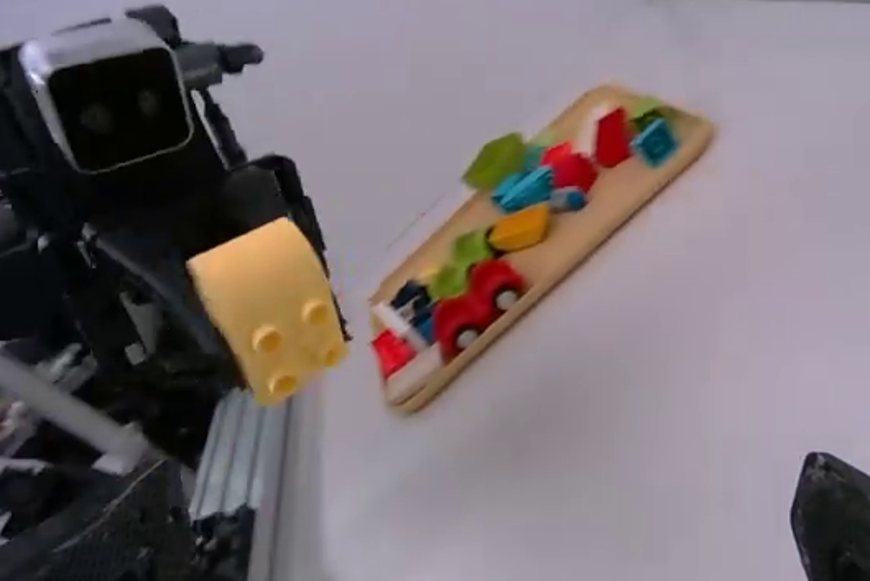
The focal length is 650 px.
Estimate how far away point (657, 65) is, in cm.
71.4
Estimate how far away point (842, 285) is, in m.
0.359
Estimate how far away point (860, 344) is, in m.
0.327
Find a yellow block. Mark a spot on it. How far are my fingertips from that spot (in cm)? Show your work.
Where the fingertips would meet: at (491, 492), depth ≈ 9.5 cm
Yellow block: at (263, 288), depth ≈ 18.6 cm
Ahead = object depth - fingertip depth = 18.6 - 9.5 = 9.1 cm
Right of the fingertips ≈ -6.5 cm
Down from the fingertips ≈ -2.5 cm
Distance = √(ahead² + right² + down²) = √(9.1² + (-6.5)² + (-2.5)²) = 11.5 cm
